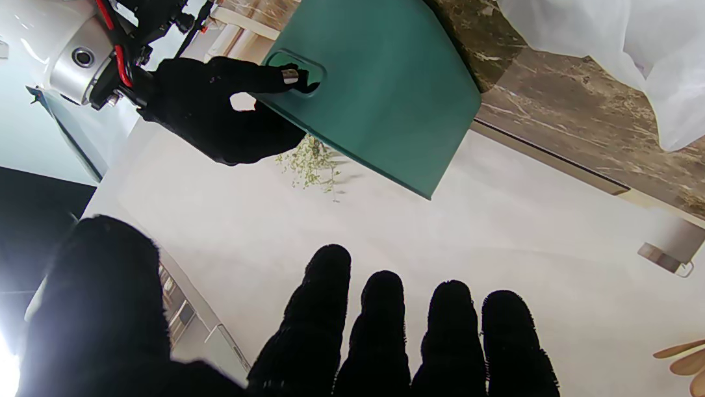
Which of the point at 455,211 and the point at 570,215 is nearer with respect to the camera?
the point at 570,215

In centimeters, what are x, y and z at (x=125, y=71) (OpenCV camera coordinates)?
(-16.8, -9.3, 26.3)

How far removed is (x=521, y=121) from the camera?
45.5 cm

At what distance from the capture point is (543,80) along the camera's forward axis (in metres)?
0.332

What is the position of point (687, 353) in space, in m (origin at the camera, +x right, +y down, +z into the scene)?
(0.417, 0.194, 0.431)

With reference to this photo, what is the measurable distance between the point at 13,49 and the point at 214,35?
97.6 cm

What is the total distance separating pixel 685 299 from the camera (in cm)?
44.9

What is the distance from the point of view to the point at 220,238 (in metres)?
0.850

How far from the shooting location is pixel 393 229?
660 millimetres

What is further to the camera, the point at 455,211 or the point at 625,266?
the point at 455,211

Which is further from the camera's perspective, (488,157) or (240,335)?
(240,335)

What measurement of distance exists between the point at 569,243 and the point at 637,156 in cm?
20.5

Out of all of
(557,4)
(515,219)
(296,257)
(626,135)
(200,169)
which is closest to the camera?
(557,4)

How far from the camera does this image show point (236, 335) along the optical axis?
0.750 metres

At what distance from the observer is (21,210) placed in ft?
8.375

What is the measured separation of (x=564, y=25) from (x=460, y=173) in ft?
1.414

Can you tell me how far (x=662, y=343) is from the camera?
0.445m

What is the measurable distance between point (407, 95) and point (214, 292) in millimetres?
688

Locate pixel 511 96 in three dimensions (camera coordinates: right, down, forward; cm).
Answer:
(17.8, -11.4, 40.1)

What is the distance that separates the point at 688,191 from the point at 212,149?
1.523ft

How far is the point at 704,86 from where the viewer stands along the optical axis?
137 mm

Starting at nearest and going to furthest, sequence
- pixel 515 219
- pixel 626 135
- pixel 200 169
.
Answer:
pixel 626 135 < pixel 515 219 < pixel 200 169

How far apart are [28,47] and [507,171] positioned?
1.964ft
